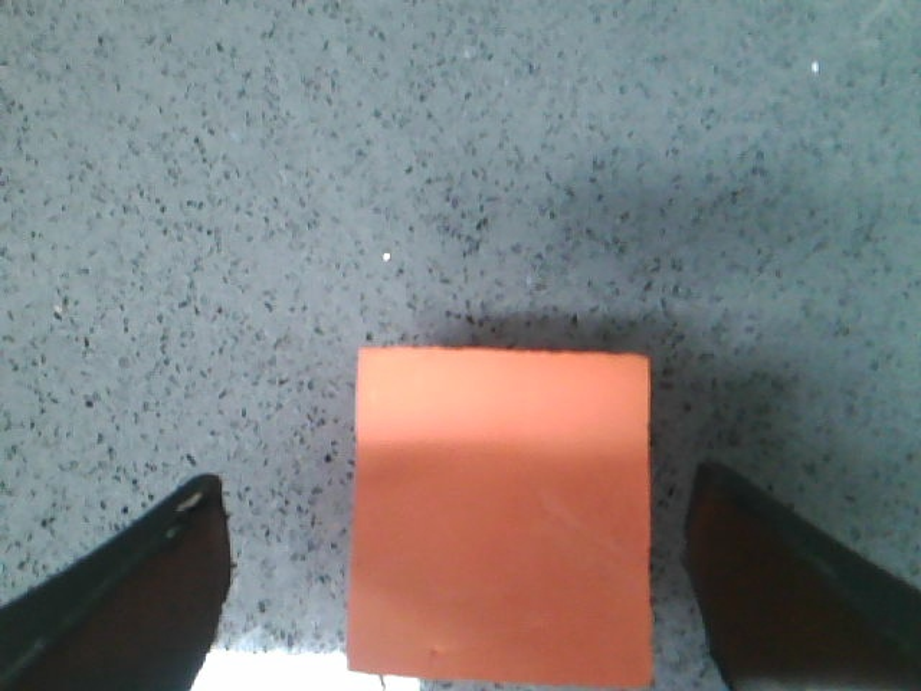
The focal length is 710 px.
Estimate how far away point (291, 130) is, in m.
0.22
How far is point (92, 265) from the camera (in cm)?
21.5
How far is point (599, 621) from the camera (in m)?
0.14
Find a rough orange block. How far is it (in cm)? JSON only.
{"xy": [500, 531], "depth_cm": 14.0}
